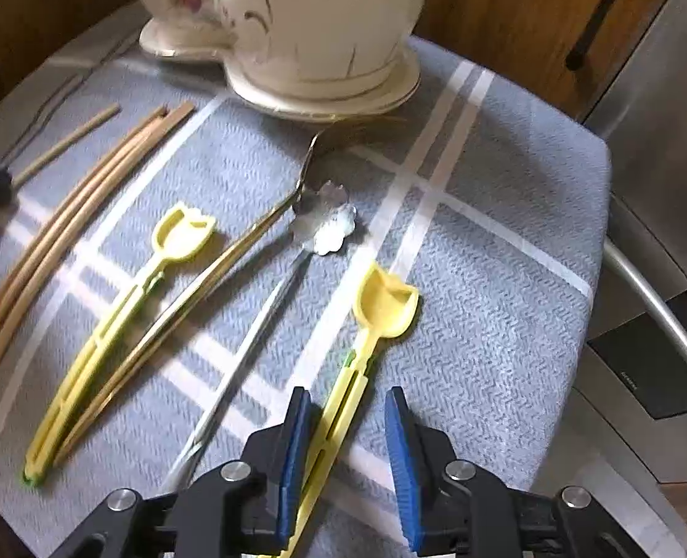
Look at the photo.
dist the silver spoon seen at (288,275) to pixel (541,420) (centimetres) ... 12
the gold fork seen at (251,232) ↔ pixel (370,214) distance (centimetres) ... 5
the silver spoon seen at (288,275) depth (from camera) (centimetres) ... 15
